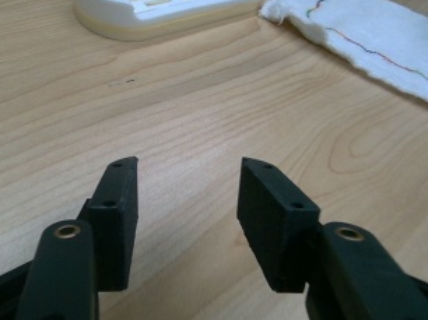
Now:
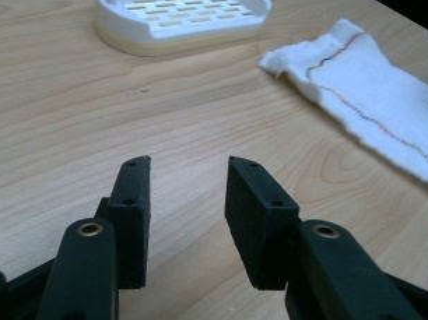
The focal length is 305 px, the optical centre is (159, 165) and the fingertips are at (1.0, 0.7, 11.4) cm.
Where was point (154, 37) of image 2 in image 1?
[139, 18]
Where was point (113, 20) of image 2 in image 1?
[93, 2]
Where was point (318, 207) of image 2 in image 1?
[325, 202]
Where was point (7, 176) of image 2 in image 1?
out of view
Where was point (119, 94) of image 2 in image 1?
[102, 86]
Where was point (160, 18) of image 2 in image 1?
out of view
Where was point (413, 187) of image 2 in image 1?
out of view
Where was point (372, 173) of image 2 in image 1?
[387, 160]
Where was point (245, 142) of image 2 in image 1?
[243, 131]
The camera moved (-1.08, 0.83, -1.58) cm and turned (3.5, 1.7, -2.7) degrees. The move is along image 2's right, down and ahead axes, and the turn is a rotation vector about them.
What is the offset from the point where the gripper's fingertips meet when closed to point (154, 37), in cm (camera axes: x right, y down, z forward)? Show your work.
In image 1: (139, 18)
Lens distortion: small
Without the rotation = (139, 18) rotated by (-3.5, -1.7, 2.7) degrees = (137, 39)
Disparity in x = 137 - 154 = -17 px
Pixels from centre = 137 - 159 = -22 px
Depth = (focal length · move right - pixels from centre · move ahead) / disparity = (305 · (-1.08) - (-22) · (-1.58)) / (-17) = (-329.4 - 34.76) / (-17) = -364.16 / (-17) = 21.4 cm
Right of the camera = (x - centre x) · depth / focal length = (154 - 159) · 21.4 / 305 = -0.4 cm
Down from the camera = (y - centre y) · depth / focal length = (37 - 165) · 21.4 / 305 = -9.0 cm
Offset = (right, down, depth) - fingertips = (-0.4, -9.0, 21.4) - (1.0, 0.7, 11.4) = (-1.4, -9.7, 10.0) cm
Between the fingers? no
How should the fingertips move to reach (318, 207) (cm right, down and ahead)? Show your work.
In image 1: (325, 202)
Lens distortion: small
Without the rotation = (325, 202) rotated by (-3.5, -1.7, 2.7) degrees = (313, 228)
Disparity in y = 228 - 207 = 21 px
Pixels from centre = 228 - 165 = 63 px
Depth = (focal length · move down - pixels from centre · move ahead) / disparity = (305 · 0.83 - 63 · (-1.58)) / 21 = (253.15 - (-99.54)) / 21 = 352.69 / 21 = 16.8 cm
Right of the camera = (x - centre x) · depth / focal length = (318 - 159) · 16.8 / 305 = 8.8 cm
Down from the camera = (y - centre y) · depth / focal length = (207 - 165) · 16.8 / 305 = 2.3 cm
Offset = (right, down, depth) - fingertips = (8.8, 2.3, 16.8) - (1.0, 0.7, 11.4) = (7.8, 1.6, 5.4) cm
Between the fingers? no
